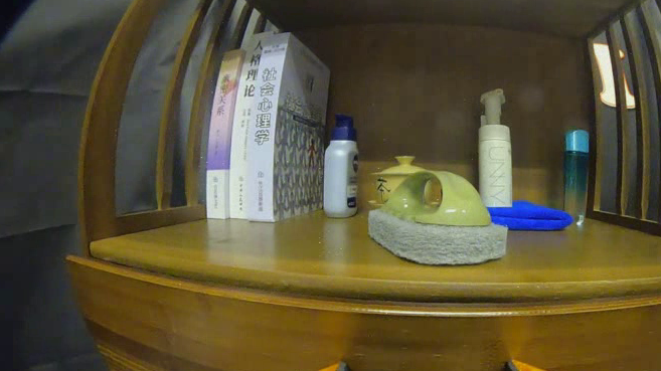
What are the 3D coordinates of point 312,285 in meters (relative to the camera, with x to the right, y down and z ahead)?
(-0.010, 0.054, 0.154)

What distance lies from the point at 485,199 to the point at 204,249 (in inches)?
13.05

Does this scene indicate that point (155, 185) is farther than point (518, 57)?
No

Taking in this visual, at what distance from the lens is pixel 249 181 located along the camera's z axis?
37.2 cm

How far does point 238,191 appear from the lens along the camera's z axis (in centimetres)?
38.9

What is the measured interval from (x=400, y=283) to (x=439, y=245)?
47mm

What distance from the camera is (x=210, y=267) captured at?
0.173 metres

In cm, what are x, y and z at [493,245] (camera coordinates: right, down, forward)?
(9.6, 4.0, 17.6)

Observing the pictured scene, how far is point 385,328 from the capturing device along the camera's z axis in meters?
0.129

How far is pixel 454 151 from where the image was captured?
0.472m

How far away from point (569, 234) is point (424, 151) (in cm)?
27.3

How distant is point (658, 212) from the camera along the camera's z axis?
22.2cm

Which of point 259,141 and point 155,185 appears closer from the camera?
point 155,185

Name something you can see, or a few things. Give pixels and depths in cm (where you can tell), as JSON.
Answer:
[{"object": "grey sponge", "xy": [438, 237], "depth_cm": 17.8}, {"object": "folded blue cloth", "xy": [529, 216], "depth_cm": 29.1}, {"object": "slim teal bottle", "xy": [576, 173], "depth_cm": 33.9}, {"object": "tall white pump bottle", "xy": [494, 155], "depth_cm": 37.9}, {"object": "yellowish lidded pot", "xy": [395, 173]}, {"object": "counter", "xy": [275, 256], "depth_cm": 19.6}]

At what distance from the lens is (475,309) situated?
12.3 centimetres

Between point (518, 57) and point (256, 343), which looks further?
point (518, 57)

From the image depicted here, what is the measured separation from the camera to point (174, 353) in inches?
6.40

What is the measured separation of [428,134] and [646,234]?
0.347 metres
